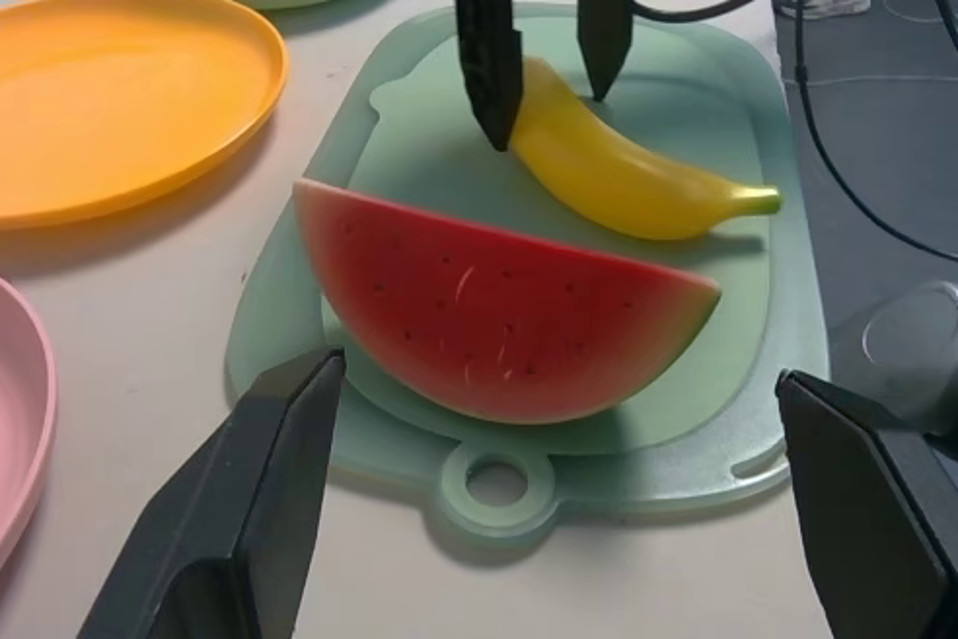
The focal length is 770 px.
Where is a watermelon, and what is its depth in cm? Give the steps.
Location: (497, 304)
Opposite edges: (318, 280), (668, 365)
Size in the image = √((668 - 318)² + (365 - 280)²) = 360 px
True size ≈ 10.8 cm
Depth = focal length × true size / size in the image = 770 × 10.8 / 360 = 23.1 cm
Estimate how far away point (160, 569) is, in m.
0.08
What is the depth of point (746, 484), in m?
0.23
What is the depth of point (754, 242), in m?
0.31
